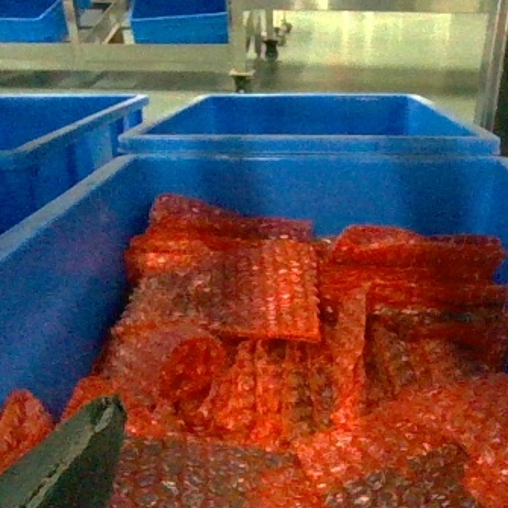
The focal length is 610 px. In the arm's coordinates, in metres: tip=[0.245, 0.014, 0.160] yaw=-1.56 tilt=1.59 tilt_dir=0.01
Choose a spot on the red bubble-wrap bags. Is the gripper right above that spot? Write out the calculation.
Red bubble-wrap bags: at (269, 352)
Going straight down, the gripper lands: below the image
Error right in the image ≈ -0.036 m
Error up in the image ≈ 0.229 m
Image right, in the arm's axes = (cos(yaw), sin(yaw)) = (cos(-1.56), sin(-1.56)) = (0.011, -1.000)
Image up, in the arm's axes = (-sin(yaw), cos(yaw)) = (1.000, 0.011)
Move = error right · image right + error up · image up = -0.036 · (0.011, -1.000) + 0.229 · (1.000, 0.011) = (0.229, 0.039) m
Goal = tip + move = (0.245, 0.014) + (0.229, 0.039) = (0.474, 0.053) m
Length of the move = √(0.229² + 0.039²) = 0.232 m
Lined up (within 0.02 m)? 0.232 ≥ 0.02, so no
